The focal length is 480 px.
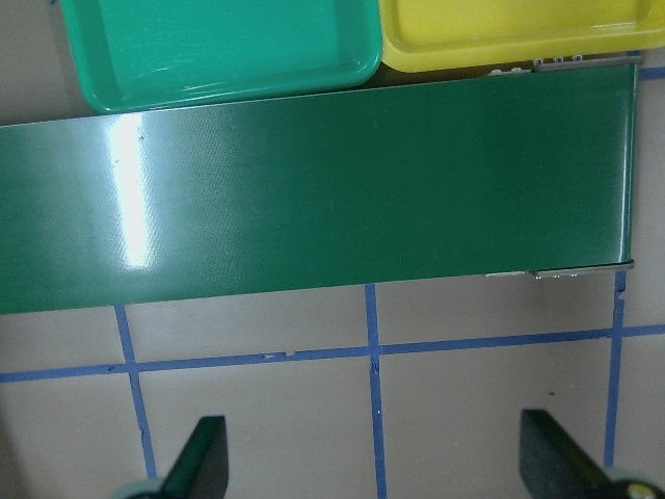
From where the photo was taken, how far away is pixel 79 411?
50.5cm

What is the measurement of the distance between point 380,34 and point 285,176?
13.5 centimetres

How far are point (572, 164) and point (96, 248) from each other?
377mm

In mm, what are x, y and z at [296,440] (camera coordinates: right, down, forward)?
(-40, 200, 508)

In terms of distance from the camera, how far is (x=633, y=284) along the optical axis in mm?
459

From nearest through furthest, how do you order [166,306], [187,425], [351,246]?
[351,246]
[166,306]
[187,425]

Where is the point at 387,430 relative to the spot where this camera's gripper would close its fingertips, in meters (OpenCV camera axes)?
(0.043, 0.131, 0.343)

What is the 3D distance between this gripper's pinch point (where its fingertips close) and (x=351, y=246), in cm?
23.0

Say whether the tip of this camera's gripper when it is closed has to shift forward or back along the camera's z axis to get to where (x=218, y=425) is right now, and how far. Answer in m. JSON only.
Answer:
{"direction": "back", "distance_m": 0.021}

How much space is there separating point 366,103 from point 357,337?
228mm

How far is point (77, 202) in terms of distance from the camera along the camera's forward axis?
0.380m

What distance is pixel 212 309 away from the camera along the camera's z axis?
472 mm

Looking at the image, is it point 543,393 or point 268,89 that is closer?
point 268,89

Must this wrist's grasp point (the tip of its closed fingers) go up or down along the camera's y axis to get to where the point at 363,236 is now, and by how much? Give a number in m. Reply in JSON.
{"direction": "up", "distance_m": 0.068}

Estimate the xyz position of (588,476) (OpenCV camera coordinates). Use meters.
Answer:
(0.058, 0.052, 0.110)

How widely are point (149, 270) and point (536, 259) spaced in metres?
0.309

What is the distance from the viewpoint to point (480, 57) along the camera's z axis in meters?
0.383

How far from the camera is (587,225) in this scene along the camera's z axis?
0.374 meters

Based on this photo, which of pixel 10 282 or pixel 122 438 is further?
pixel 122 438

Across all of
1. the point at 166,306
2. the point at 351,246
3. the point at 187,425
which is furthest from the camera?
the point at 187,425

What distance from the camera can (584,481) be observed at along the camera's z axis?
10.9cm

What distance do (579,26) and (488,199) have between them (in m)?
0.172

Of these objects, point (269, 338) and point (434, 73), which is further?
point (269, 338)

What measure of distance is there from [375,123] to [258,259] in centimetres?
14.0

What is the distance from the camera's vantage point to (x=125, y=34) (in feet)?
1.342

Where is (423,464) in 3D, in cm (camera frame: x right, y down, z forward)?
(9.4, 22.8, 51.3)

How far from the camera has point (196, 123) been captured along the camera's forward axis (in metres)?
0.364
